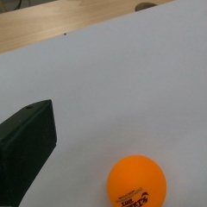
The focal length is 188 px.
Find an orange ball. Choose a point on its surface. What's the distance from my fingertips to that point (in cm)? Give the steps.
Where the fingertips would meet: at (143, 115), depth ≈ 11.4 cm
Orange ball: at (136, 181), depth ≈ 11.1 cm
Ahead = object depth - fingertip depth = 11.1 - 11.4 = -0.3 cm
Right of the fingertips ≈ -0.4 cm
Down from the fingertips ≈ 3.9 cm
Straight-line distance = √(ahead² + right² + down²) = √((-0.3)² + (-0.4)² + 3.9²) = 3.9 cm
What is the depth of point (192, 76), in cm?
21.3
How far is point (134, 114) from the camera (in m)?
0.180
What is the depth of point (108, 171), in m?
0.150
